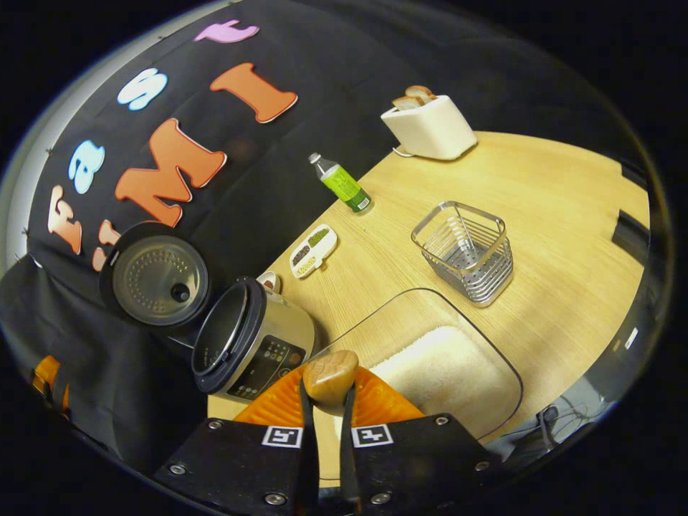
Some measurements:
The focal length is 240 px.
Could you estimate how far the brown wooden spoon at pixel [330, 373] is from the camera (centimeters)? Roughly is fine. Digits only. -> 10
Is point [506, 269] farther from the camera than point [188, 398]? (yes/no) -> no
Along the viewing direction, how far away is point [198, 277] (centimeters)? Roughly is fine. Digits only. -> 42
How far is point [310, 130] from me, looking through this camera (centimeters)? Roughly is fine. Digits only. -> 64
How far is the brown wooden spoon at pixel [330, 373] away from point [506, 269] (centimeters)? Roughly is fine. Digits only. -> 22
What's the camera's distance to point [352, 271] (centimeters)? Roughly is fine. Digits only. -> 47
